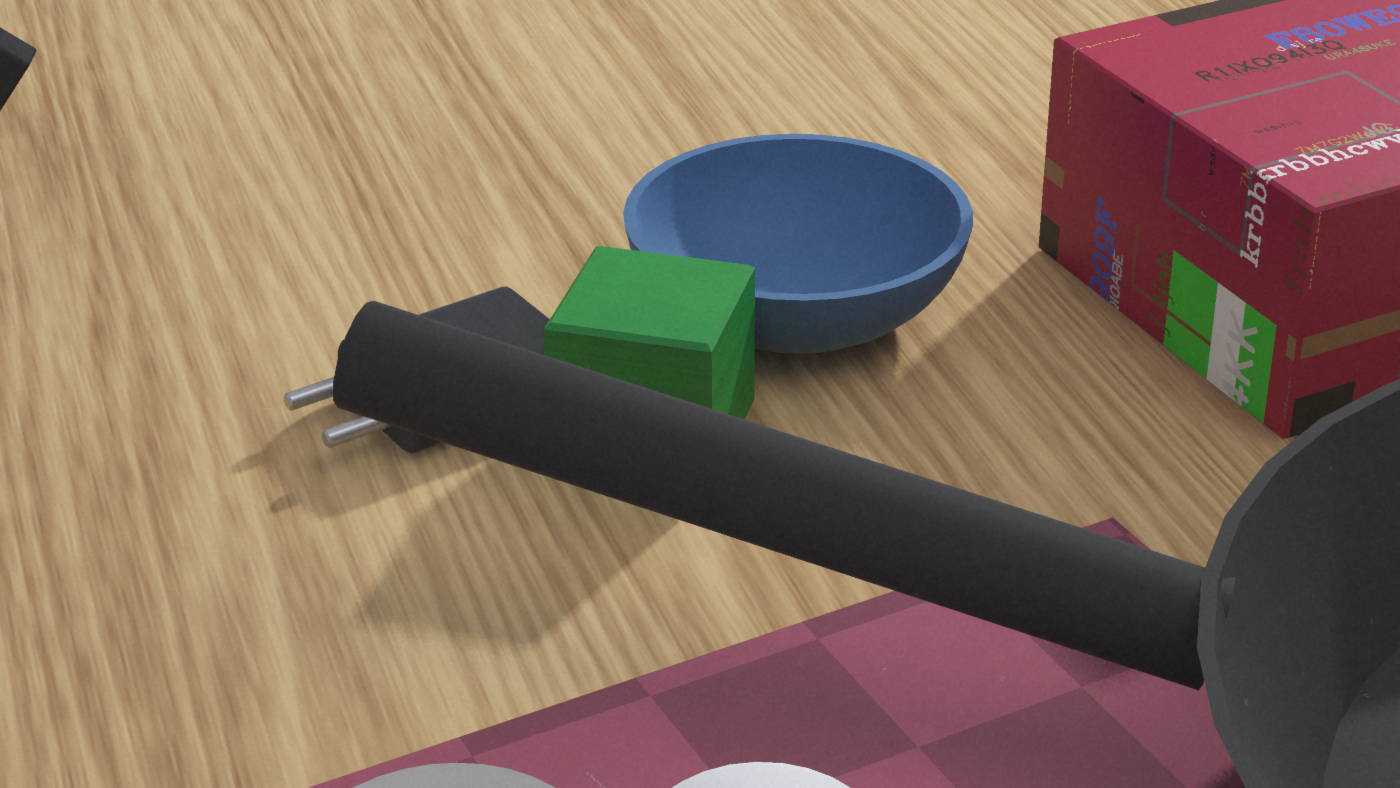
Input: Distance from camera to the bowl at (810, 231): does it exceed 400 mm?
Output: Yes
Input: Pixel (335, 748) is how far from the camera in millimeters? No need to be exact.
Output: Approx. 494 mm
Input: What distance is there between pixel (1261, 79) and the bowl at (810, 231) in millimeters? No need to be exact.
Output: Approx. 121 mm
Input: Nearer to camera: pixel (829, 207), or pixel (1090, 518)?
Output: Pixel (1090, 518)
